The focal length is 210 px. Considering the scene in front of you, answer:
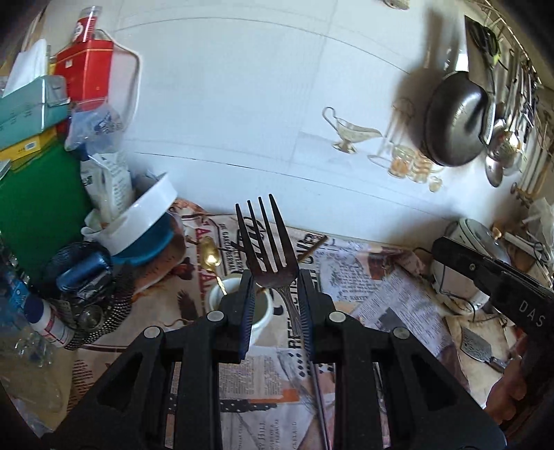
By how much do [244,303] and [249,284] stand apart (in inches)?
0.69

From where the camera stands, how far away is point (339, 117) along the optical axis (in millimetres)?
352

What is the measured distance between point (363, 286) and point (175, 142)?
1.703ft

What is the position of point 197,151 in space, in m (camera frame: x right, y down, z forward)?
(-0.159, -0.143, 0.387)

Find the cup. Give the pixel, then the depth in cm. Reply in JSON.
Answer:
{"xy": [263, 308], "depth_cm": 27.3}

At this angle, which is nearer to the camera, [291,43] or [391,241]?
[291,43]

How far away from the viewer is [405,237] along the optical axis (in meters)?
0.536

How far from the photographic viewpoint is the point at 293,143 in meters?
0.386

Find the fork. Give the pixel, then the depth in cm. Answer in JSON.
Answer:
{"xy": [278, 278], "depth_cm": 11.2}

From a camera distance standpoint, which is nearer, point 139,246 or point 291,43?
point 291,43

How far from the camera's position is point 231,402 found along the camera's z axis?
218 millimetres

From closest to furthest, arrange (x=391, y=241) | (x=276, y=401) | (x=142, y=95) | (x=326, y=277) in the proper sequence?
1. (x=276, y=401)
2. (x=142, y=95)
3. (x=326, y=277)
4. (x=391, y=241)

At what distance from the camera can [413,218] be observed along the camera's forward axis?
1.627ft

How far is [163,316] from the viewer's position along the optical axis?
0.298 m

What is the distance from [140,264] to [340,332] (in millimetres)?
392

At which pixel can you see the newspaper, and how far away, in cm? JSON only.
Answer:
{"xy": [398, 301], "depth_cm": 43.8}

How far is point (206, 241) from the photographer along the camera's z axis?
26.4 cm

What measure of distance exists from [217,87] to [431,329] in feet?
2.319

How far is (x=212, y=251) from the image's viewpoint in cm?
26.4

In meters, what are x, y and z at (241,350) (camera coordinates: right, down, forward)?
(-0.013, 0.048, 0.069)
